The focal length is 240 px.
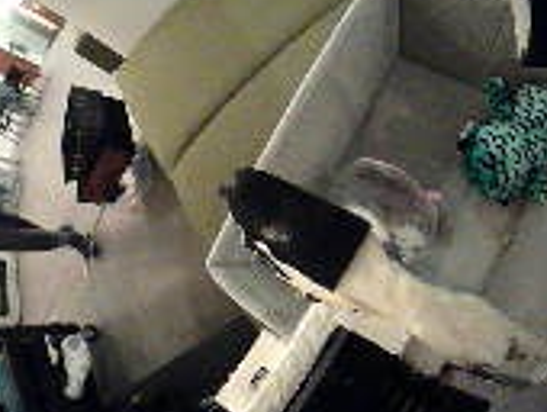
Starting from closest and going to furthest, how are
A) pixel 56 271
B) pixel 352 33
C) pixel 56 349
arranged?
pixel 352 33 < pixel 56 349 < pixel 56 271

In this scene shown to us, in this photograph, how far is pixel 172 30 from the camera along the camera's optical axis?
0.595 meters

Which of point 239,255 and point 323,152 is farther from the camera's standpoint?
point 323,152

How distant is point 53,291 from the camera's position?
1.447m

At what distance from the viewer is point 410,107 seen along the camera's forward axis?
0.280 metres

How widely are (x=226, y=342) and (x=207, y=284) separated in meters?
0.473

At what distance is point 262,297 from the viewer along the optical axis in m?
0.168

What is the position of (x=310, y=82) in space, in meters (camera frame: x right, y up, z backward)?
(0.028, 0.089, -0.165)

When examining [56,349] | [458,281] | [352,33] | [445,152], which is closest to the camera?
[352,33]

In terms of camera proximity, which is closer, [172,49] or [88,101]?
[172,49]

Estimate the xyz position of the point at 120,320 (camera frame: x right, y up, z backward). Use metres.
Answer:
(-0.805, -0.605, -1.043)

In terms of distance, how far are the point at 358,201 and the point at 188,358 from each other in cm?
50.9

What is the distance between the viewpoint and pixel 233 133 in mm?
416

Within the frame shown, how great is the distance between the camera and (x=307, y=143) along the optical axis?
0.200 metres

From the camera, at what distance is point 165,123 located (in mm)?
504

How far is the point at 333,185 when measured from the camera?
30.3cm

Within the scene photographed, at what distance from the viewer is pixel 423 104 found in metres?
0.274

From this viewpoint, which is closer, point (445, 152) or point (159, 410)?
point (445, 152)

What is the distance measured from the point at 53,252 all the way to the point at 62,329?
1.091 meters

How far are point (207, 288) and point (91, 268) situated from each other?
3.101 feet

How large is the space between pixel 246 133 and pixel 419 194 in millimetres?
294

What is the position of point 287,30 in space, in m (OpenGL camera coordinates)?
(0.036, 0.344, -0.417)

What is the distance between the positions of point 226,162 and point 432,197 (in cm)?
31.1
